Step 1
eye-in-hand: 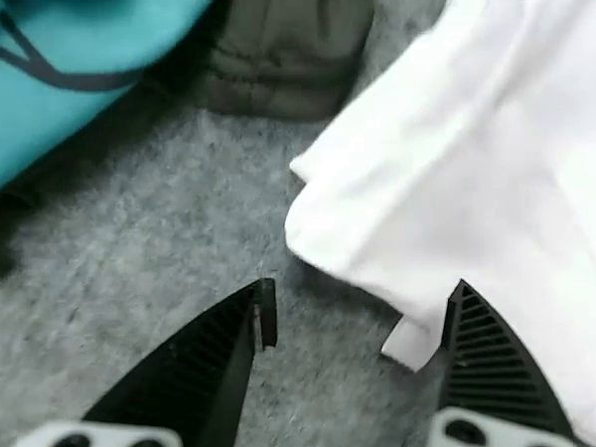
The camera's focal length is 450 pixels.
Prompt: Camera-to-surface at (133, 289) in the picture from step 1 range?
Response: ~145 millimeters

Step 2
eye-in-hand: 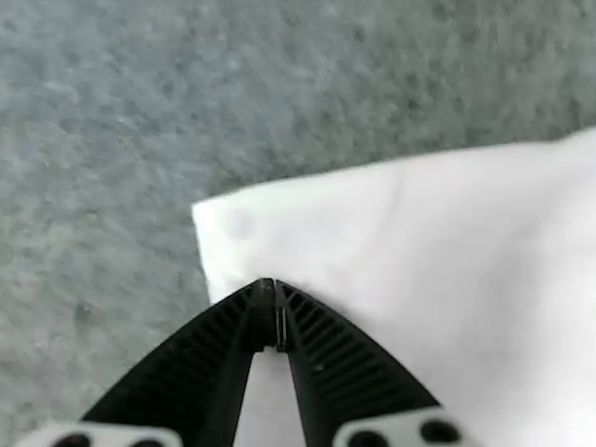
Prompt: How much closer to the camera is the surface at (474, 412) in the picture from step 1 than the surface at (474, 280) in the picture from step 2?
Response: 60 millimeters

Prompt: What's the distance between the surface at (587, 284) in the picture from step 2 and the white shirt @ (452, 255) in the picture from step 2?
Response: ~44 millimeters

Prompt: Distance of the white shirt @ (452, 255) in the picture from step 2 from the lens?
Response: ~140 millimeters

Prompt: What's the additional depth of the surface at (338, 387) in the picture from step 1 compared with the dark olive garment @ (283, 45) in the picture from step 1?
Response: ~36 millimeters

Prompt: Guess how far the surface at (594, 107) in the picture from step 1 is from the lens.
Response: ~153 millimeters

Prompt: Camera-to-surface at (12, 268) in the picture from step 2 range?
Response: ~129 millimeters

